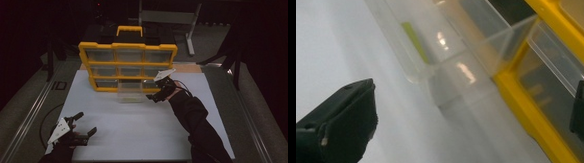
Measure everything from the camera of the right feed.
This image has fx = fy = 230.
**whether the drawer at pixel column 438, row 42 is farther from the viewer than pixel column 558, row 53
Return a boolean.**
true

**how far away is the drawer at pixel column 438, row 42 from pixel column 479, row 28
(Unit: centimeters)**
About 7.3 cm apart.

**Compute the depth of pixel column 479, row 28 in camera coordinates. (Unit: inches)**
8.3 in or so.

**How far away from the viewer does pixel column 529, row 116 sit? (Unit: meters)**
Around 0.209 m.

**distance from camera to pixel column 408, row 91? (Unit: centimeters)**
Estimated at 24.4 cm.

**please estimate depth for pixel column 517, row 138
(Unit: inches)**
8.8 in or so.

